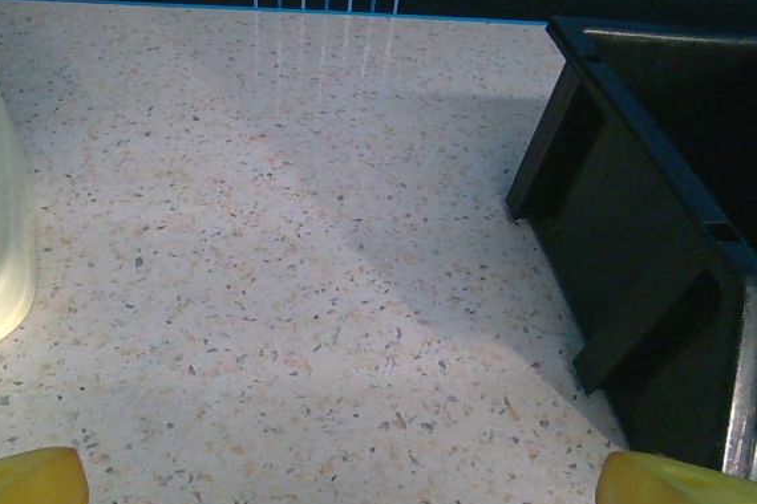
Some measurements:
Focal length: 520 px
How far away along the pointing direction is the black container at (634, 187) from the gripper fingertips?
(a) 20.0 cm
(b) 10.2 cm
b
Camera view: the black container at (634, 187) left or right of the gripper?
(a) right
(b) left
a
